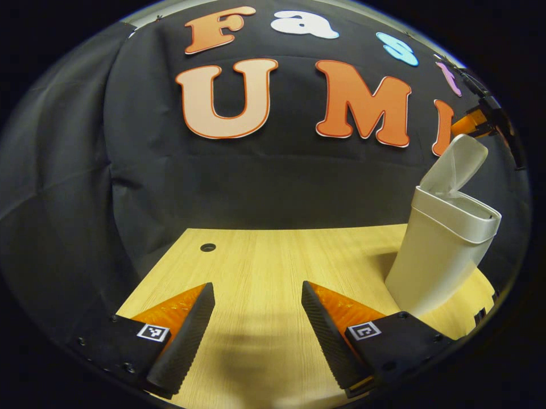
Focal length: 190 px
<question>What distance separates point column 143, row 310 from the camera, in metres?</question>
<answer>about 0.292 metres</answer>
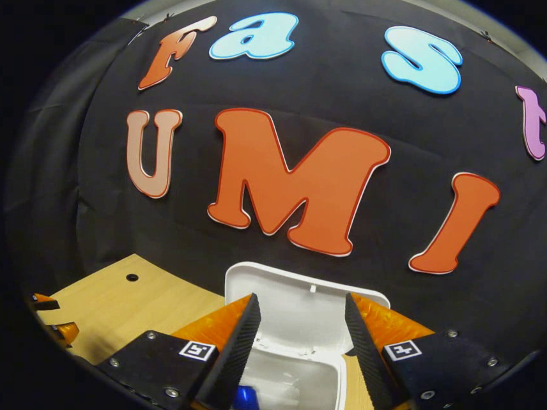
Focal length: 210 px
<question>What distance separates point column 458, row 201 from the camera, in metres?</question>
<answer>about 0.298 metres</answer>
